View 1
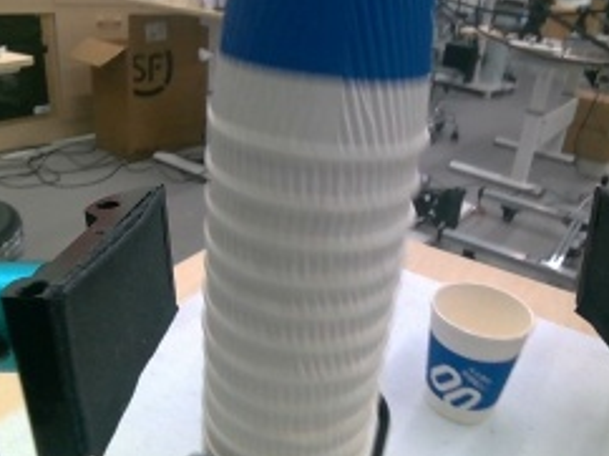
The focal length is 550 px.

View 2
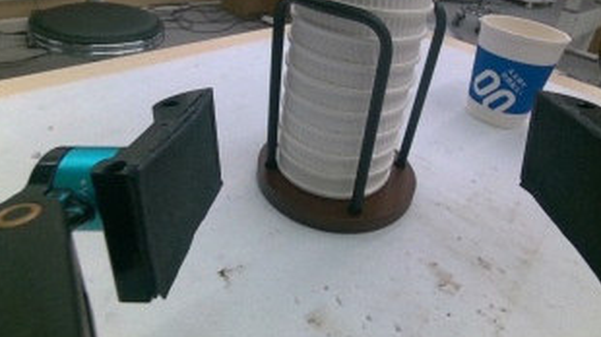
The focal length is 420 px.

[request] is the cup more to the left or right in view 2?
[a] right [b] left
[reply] [a]
